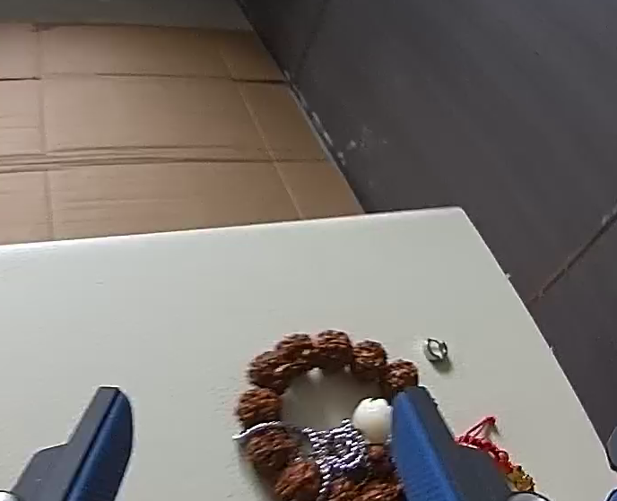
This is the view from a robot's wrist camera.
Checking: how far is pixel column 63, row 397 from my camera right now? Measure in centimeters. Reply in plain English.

The camera sees pixel column 63, row 397 at a depth of 19.4 cm.

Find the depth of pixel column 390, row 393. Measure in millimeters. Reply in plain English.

The camera is separated from pixel column 390, row 393 by 239 mm.

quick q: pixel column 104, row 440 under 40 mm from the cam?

No.

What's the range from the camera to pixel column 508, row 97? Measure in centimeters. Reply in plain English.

From the lens, pixel column 508, row 97 is about 71.9 cm away.

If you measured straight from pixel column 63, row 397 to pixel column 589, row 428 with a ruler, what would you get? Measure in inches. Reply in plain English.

In the real scene, pixel column 63, row 397 and pixel column 589, row 428 are separated by 10.8 in, point to point.

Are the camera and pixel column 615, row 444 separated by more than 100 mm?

Yes.

